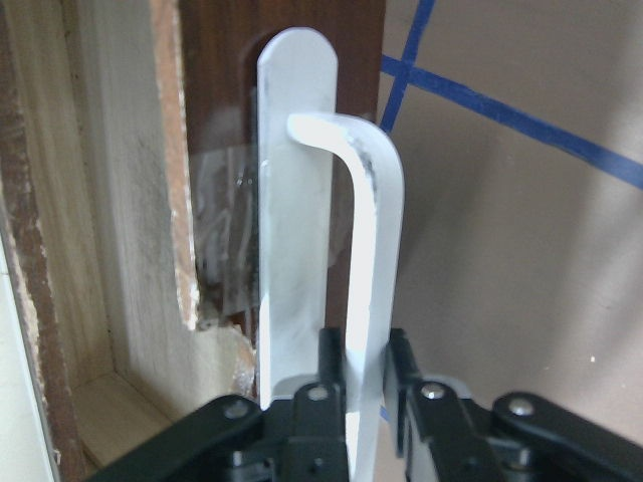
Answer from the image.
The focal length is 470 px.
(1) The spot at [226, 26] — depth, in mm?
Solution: Looks like 108 mm.
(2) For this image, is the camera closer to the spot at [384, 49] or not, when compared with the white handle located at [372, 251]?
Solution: no
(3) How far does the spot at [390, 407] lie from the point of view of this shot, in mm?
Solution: Estimated at 135 mm.
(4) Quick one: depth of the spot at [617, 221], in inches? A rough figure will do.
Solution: 9 in or so.
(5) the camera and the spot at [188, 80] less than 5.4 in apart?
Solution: yes
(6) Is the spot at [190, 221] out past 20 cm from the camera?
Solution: no
